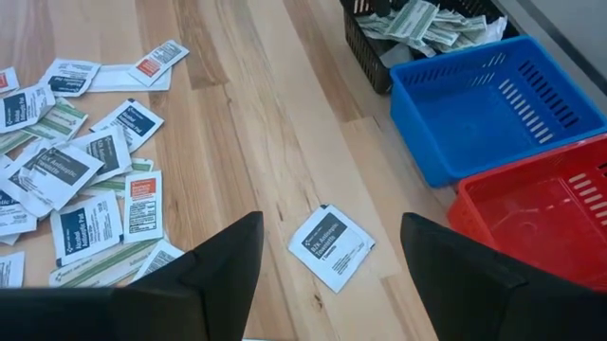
Is it true that the blue bin at (489, 105) is anywhere but the left half of the image? Yes
Should a hand pushing the green-striped packet at (100, 270) toward the gripper rest on its right side, camera's view? No
Answer false or true: in the wrist camera view, the gripper is to the left of the green-striped packet at (100, 270). False
